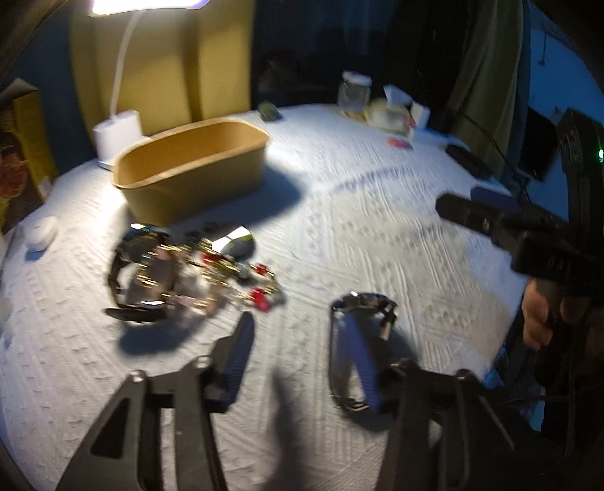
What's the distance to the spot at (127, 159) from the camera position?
~195 mm.
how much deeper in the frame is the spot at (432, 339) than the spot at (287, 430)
~43 mm.
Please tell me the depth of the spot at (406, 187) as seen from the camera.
~284 mm.
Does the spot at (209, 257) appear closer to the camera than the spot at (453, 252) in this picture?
Yes.
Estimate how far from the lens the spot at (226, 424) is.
~103 mm.
